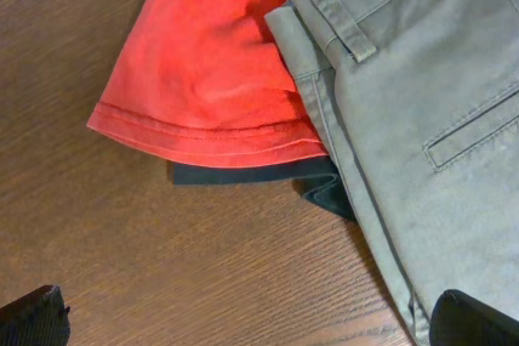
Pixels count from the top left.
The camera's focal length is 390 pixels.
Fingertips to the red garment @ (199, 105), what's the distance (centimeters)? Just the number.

14.3

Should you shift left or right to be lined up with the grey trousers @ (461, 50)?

right

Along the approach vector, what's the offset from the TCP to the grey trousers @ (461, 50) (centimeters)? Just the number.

12.0

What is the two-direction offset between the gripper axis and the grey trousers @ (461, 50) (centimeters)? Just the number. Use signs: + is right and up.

(10.0, 4.4)

